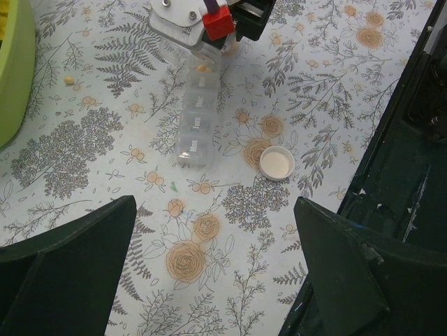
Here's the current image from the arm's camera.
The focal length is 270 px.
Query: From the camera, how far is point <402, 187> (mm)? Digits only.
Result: 323
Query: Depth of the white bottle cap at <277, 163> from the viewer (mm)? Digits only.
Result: 321
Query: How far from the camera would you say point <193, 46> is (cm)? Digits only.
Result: 19.6
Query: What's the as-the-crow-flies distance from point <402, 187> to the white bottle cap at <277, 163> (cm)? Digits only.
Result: 15.3
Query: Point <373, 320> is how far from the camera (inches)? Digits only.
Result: 3.0
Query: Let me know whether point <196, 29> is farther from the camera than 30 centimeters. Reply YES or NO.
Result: NO
